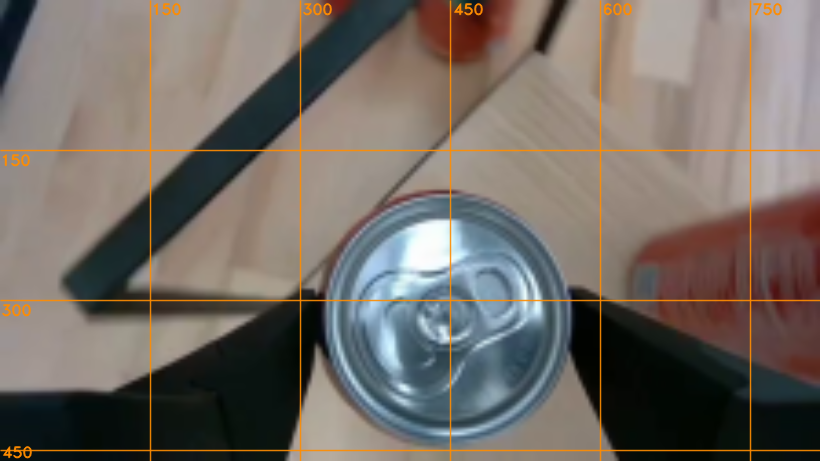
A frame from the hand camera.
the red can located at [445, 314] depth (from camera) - 0.090 m.
